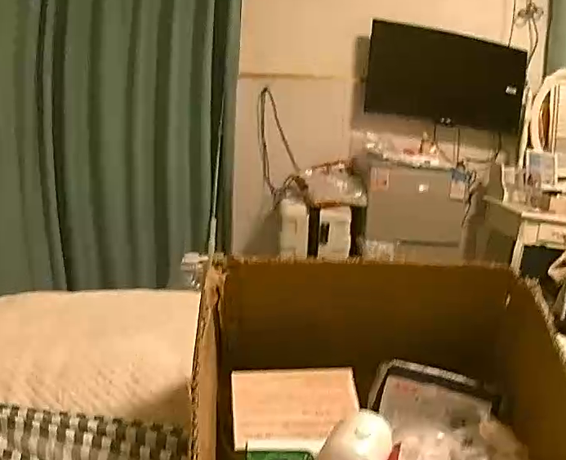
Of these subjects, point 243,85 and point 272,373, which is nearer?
point 272,373

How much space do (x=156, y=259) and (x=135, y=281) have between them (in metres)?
0.15

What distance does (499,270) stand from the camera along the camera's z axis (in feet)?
1.33

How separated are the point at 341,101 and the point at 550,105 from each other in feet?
3.04

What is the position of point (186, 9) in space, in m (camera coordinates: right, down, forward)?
(-0.424, -0.992, 2.039)

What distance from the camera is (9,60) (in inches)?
70.23

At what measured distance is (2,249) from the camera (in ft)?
5.93

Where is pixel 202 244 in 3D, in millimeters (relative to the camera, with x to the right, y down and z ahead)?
(-360, 59, 2265)

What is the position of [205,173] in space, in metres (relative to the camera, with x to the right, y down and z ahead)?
(-0.339, -0.257, 2.200)

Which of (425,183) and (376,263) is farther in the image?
(425,183)

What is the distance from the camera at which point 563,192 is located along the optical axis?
76.34 inches

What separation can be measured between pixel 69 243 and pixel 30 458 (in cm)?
202.2

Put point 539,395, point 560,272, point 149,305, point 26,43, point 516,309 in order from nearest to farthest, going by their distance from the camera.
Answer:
point 539,395 < point 516,309 < point 149,305 < point 560,272 < point 26,43

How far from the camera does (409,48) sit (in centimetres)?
199.3

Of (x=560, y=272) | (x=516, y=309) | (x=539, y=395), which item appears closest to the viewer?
(x=539, y=395)

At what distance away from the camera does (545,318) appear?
354 mm

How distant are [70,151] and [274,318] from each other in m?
2.02

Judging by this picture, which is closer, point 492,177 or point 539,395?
point 539,395

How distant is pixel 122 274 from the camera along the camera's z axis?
2295 millimetres

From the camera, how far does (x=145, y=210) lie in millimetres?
2236

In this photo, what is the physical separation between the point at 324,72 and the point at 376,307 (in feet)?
6.02

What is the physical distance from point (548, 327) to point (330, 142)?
6.058 feet

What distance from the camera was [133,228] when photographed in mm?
2257
